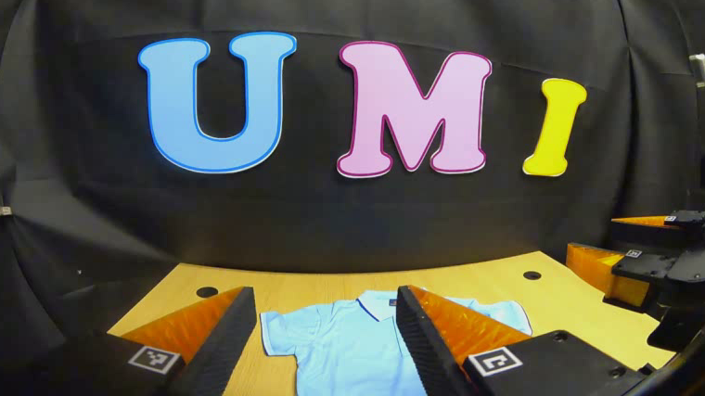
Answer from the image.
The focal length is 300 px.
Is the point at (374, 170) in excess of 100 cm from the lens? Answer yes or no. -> No
